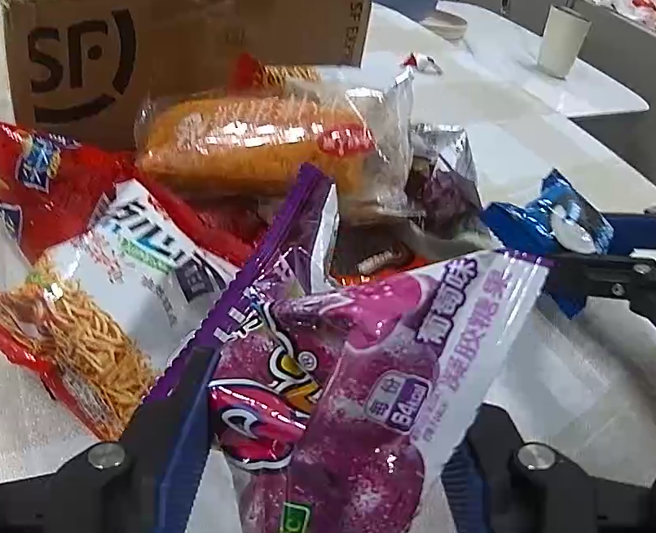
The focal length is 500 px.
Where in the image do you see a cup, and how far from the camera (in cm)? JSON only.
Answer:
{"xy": [563, 41], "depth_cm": 99.8}

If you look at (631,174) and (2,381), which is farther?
(631,174)

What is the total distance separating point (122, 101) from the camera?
268mm

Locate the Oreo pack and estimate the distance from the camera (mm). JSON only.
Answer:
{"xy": [561, 221], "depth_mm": 245}

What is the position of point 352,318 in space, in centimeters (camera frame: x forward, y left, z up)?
(9.5, -0.5, -1.0)

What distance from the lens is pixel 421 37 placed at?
27.25 inches

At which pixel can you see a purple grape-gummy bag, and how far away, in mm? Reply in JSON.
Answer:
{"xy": [337, 396], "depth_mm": 90}

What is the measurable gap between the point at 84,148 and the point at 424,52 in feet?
1.783

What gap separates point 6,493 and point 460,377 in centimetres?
8.1

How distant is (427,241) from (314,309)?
0.576 feet

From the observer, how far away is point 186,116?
0.795 ft

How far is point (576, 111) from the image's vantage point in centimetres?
91.5

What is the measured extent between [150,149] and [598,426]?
0.276 m

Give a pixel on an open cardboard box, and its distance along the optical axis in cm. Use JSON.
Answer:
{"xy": [174, 46], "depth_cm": 26.3}

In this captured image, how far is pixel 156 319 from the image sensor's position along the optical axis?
0.171 m

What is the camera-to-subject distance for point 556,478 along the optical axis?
6.9cm

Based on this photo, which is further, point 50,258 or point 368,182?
point 368,182

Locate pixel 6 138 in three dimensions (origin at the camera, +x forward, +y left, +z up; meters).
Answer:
(0.194, 0.150, 0.058)

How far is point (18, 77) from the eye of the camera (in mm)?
219

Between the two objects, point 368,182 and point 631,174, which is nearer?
point 368,182

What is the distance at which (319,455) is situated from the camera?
0.088 meters
